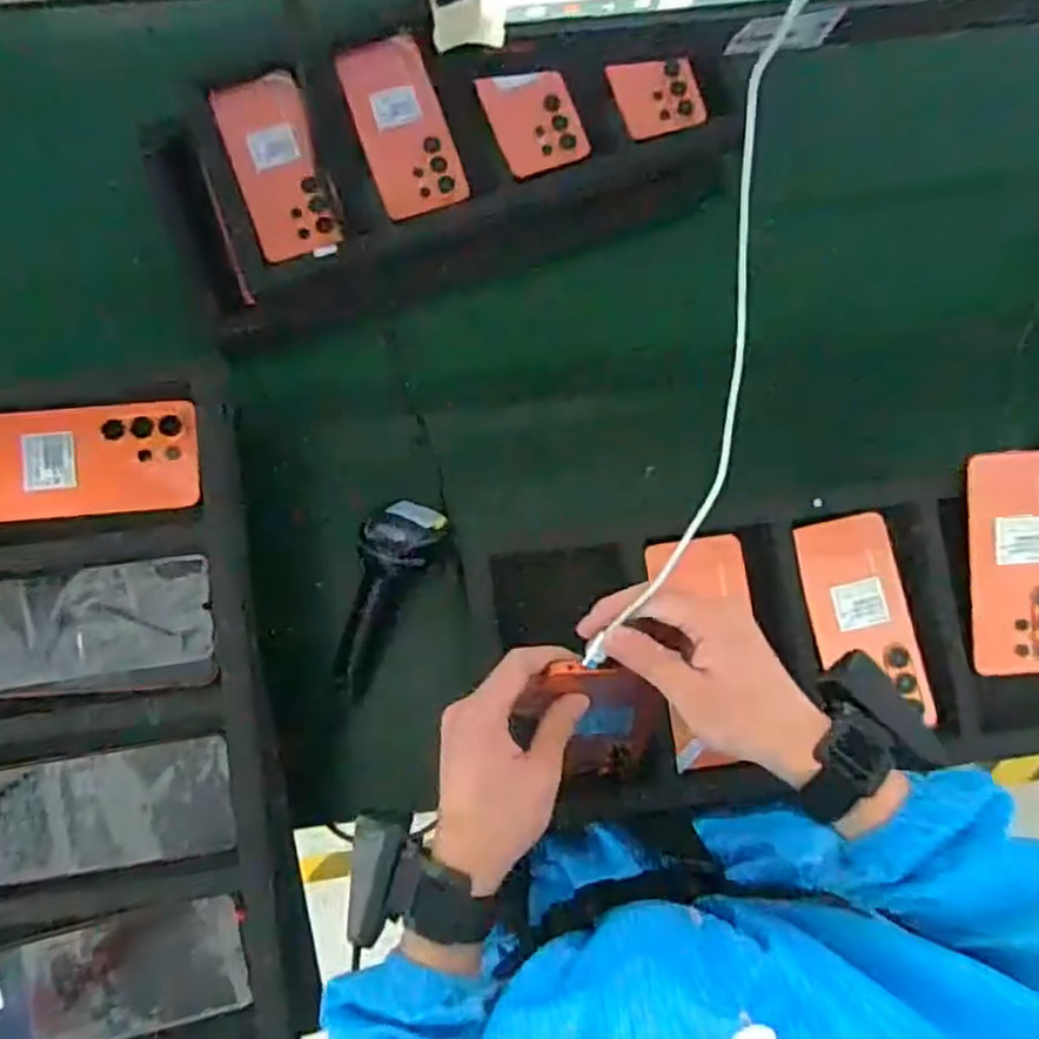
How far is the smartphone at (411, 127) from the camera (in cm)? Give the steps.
Edge pixels: (370, 43), (432, 212)
True size parallel to the image plane ≈ 16.3 cm
Size in pixels = sqrt((432 - 370)^2 + (212 - 43)^2) = 180 px
Focal length ≈ 790 px
Depth = focal length * true size / size in pixels = 790 * 16.3 / 180 = 71.5 cm
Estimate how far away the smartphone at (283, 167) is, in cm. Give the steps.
Edge pixels: (249, 80), (304, 257)
True size parallel to the image plane ≈ 16.5 cm
Size in pixels = sqrt((304 - 249)^2 + (257 - 80)^2) = 185 px
Depth = focal length * true size / size in pixels = 790 * 16.5 / 185 = 70.5 cm
